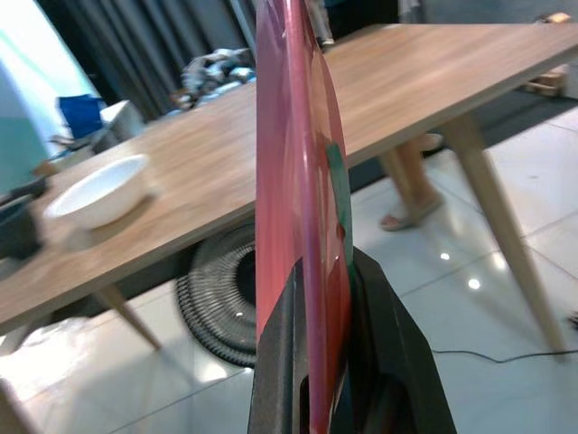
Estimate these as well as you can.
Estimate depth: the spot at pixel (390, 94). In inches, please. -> Approximately 21.8 in.
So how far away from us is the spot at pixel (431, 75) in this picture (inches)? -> Approximately 21.7 in.
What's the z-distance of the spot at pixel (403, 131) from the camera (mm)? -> It's roughly 453 mm from the lens.
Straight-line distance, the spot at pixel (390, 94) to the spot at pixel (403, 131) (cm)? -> It's about 12.8 cm.
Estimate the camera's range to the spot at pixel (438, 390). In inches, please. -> Roughly 2.5 in.
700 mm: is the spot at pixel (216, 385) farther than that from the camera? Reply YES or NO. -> YES
